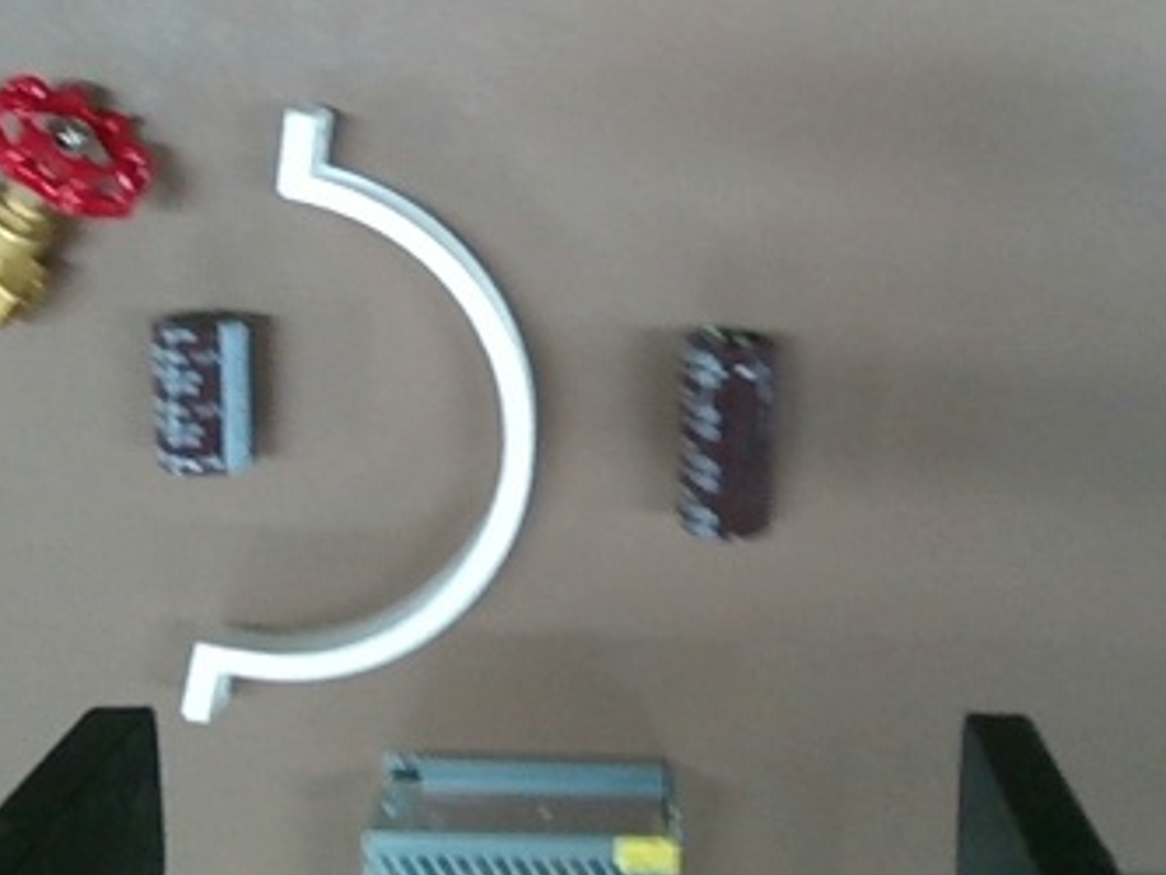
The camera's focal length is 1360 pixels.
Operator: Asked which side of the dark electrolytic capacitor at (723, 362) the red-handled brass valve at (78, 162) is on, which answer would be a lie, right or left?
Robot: Right.
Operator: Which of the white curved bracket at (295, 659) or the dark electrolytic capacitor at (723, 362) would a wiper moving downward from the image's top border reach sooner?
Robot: The dark electrolytic capacitor.
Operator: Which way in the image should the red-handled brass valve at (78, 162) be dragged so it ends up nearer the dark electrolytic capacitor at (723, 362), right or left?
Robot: Right.
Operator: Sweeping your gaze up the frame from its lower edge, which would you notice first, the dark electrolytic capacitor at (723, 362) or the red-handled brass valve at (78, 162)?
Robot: The dark electrolytic capacitor.
